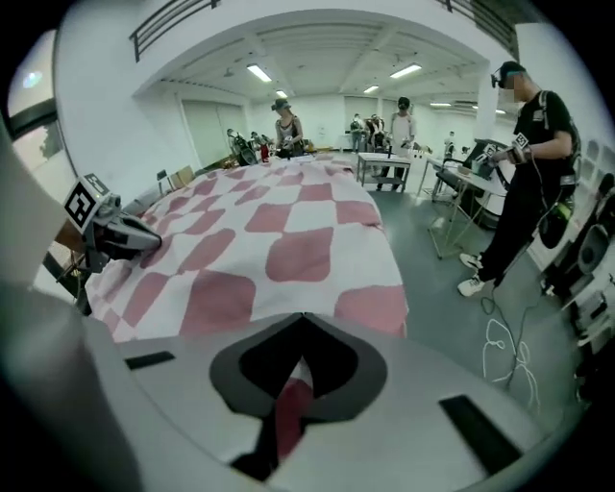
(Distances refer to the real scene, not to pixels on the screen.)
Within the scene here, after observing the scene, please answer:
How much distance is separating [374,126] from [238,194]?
3988 millimetres

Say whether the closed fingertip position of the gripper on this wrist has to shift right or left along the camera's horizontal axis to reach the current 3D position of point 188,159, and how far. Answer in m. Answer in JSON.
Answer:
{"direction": "left", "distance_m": 2.593}

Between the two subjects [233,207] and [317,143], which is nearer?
[233,207]

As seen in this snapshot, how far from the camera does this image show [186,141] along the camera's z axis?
7.522 ft

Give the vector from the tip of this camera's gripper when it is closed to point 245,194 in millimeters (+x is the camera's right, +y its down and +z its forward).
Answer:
(-134, -168, 215)

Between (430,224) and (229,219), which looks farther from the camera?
(430,224)

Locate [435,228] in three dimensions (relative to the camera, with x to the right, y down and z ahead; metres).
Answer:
(1.422, -0.162, 1.264)

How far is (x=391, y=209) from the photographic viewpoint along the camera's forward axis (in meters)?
1.670

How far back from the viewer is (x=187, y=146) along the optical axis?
2355 mm

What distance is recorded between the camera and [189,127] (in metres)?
2.355

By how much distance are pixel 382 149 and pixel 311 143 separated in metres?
3.660

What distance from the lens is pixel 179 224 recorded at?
10.36 inches

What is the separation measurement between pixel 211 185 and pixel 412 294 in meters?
1.291

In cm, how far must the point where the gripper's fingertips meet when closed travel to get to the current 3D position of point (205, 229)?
23.9

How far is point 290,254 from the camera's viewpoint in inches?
6.81

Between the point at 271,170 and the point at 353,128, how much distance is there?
21.192ft

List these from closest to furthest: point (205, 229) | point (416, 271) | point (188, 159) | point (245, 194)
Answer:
point (205, 229), point (245, 194), point (416, 271), point (188, 159)

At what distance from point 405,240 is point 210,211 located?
1531 mm

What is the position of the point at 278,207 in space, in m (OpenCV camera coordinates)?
(-0.049, -0.065, 0.257)

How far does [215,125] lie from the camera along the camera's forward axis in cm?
323.6

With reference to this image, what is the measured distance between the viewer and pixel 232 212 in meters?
0.267

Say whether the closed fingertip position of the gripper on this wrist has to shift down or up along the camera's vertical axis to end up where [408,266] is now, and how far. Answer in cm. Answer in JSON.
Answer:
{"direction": "down", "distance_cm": 14.2}

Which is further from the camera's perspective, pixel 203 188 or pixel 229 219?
pixel 203 188

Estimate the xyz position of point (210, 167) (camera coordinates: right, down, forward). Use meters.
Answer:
(-2.648, -2.124, 3.404)

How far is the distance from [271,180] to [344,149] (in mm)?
7356

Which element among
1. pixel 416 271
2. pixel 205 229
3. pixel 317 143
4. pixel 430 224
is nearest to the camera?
pixel 205 229

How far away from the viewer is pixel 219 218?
0.853ft
